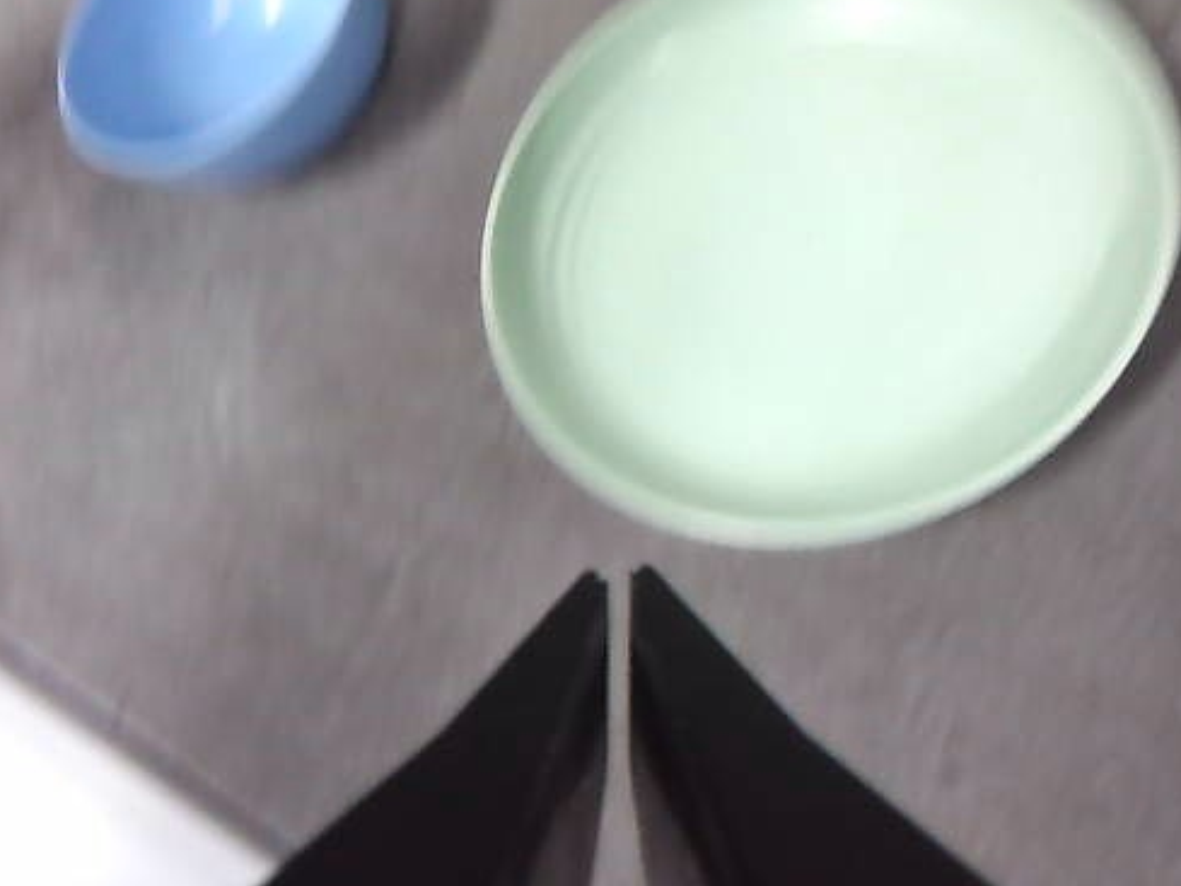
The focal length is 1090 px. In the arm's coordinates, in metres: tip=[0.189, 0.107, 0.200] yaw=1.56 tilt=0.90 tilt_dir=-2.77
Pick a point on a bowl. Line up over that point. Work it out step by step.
Bowl: at (225, 18)
Where the gripper would land: (916, 749)
Error right in the picture: about -0.252 m
Error up in the picture: about 0.296 m
Picture right, in the arm's axes = (cos(yaw), sin(yaw)) = (cos(1.56), sin(1.56)) = (0.011, 1.000)
Picture up, in the arm's axes = (-sin(yaw), cos(yaw)) = (-1.000, 0.011)
Move = error right * picture right + error up * picture up = -0.252 * (0.011, 1.000) + 0.296 * (-1.000, 0.011) = (-0.299, -0.249) m
New position = tip + move = (0.189, 0.107) + (-0.299, -0.249) = (-0.110, -0.142) m
Length of the move = sqrt((-0.299)^2 + (-0.249)^2) = 0.389 m
Lined up to begin with (within 0.02 m)? 0.389 >= 0.02, so no
